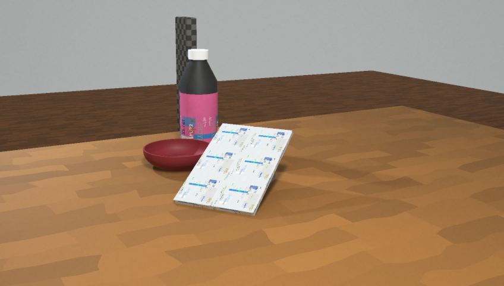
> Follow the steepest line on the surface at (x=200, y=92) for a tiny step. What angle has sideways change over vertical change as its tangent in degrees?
0°.
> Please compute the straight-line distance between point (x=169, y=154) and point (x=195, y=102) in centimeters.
8.5 cm.
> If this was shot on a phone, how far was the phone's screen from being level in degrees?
75°.
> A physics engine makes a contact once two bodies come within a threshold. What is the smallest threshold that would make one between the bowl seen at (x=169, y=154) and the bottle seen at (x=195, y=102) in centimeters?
0.7 cm.
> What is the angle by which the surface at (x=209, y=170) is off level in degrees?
24°.
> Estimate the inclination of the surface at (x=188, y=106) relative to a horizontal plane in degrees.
90°.
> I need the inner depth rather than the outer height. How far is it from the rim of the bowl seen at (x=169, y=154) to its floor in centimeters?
2.0 cm.
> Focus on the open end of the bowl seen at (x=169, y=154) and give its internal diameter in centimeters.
9.4 cm.
